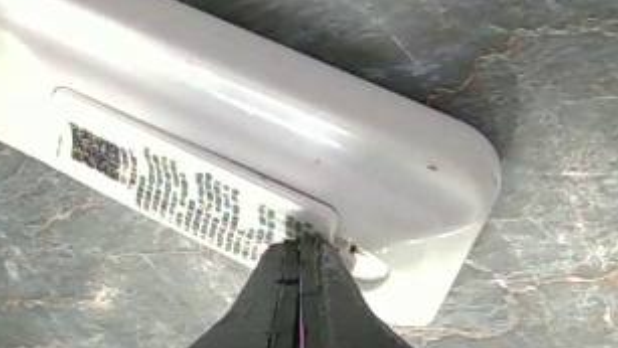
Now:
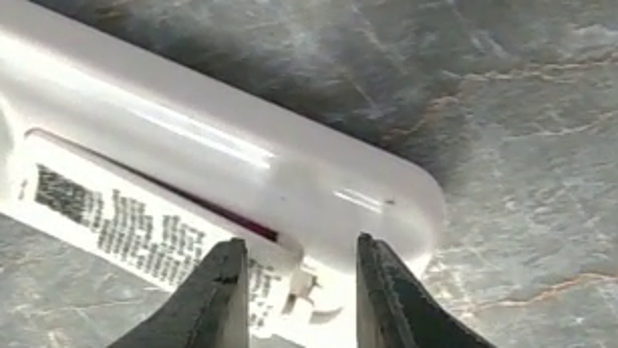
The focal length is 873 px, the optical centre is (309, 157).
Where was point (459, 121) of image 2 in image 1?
[511, 81]
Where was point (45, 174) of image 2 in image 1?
[77, 131]
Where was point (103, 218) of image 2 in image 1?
[138, 175]
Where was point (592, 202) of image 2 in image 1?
out of view
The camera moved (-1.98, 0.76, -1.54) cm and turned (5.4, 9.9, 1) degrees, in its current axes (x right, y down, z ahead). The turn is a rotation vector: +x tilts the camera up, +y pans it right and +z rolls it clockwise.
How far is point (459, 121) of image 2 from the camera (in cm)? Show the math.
Same point in image 1: (511, 81)
Lens distortion: small
Corrected for the turn = (511, 81) rotated by (-5.4, -9.9, -1) degrees = (356, 162)
Parallax in x = 356 - 459 = -103 px
Pixels from centre = 356 - 309 = 47 px
Depth = (focal length * move right - pixels from centre * move ahead) / parallax = (873 * (-1.98) - 47 * (-1.54)) / (-103) = (-1728.54 - (-72.38)) / (-103) = -1656.16 / (-103) = 16.1 cm
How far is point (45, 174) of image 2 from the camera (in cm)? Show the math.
Same point in image 1: (77, 131)
Lens distortion: small
Corrected for the turn = (77, 131) rotated by (-5.4, -9.9, -1) degrees = (-95, 220)
Parallax in x = -95 - 45 = -140 px
Pixels from centre = -95 - 309 = -404 px
Depth = (focal length * move right - pixels from centre * move ahead) / parallax = (873 * (-1.98) - (-404) * (-1.54)) / (-140) = (-1728.54 - 622.16) / (-140) = -2350.7 / (-140) = 16.8 cm
